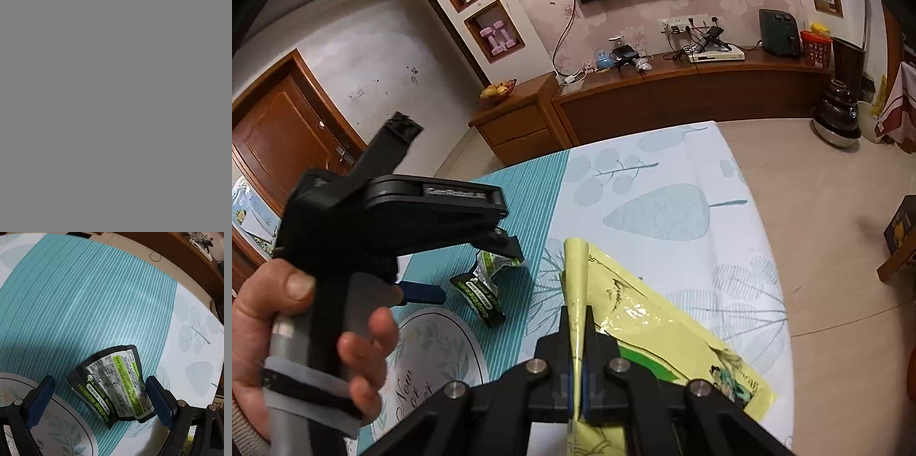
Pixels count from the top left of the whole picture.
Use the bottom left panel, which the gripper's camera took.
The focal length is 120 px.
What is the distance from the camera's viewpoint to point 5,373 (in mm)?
98

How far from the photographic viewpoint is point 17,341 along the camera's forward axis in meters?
0.105

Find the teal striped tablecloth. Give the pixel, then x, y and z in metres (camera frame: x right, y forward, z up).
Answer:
(69, 299), at (-0.045, 0.122, 0.049)

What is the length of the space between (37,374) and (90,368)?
58 millimetres

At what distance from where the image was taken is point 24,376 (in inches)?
4.09

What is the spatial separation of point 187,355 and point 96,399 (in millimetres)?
134

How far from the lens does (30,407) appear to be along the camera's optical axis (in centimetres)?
6.0

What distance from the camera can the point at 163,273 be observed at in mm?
154

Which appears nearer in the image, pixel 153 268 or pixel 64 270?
pixel 64 270

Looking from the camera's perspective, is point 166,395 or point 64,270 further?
point 64,270

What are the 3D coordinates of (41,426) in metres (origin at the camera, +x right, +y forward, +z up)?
(-0.079, 0.102, -0.097)

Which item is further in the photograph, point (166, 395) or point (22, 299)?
point (22, 299)

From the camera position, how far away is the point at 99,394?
0.105 meters

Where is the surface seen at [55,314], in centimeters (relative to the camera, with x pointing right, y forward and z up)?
(-6.0, 11.7, 3.1)

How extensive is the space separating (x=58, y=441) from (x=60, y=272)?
20.8 cm

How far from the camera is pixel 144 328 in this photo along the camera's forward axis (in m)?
0.137

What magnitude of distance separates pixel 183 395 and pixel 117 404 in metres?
0.108

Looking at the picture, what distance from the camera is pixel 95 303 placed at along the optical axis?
0.127 meters
